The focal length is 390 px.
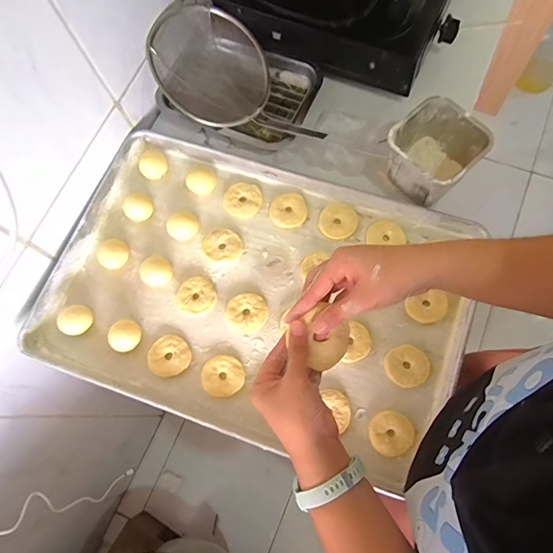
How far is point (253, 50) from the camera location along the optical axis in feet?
2.356

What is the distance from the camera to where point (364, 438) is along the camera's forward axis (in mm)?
498

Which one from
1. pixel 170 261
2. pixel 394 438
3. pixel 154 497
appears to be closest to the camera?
pixel 394 438

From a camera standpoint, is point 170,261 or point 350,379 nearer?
point 350,379

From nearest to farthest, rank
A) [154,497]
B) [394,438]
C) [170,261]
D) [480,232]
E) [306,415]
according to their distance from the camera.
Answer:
1. [306,415]
2. [394,438]
3. [480,232]
4. [170,261]
5. [154,497]

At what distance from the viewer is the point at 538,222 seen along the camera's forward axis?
1.483 m

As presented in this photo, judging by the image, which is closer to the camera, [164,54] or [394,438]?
[394,438]

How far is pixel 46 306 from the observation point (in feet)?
1.953

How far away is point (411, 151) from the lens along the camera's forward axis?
630 mm

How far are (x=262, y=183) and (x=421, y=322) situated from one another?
0.336m

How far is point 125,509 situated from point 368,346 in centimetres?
102.7

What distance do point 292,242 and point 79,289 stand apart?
0.340 meters

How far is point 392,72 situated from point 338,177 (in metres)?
0.183

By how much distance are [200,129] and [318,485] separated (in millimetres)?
603

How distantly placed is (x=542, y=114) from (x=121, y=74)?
4.926ft

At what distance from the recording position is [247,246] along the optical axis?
2.025 ft

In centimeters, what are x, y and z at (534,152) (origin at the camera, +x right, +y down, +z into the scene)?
(93.9, -44.6, 139.7)

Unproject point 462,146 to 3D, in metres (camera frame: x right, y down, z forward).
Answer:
(0.287, -0.197, 0.597)

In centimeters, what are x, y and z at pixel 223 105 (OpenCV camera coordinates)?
(-8.5, -28.3, 68.8)

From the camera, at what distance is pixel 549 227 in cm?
146.9

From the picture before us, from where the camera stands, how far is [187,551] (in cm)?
79.1

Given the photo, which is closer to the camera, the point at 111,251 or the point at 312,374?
the point at 312,374

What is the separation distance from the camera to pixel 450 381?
489 mm
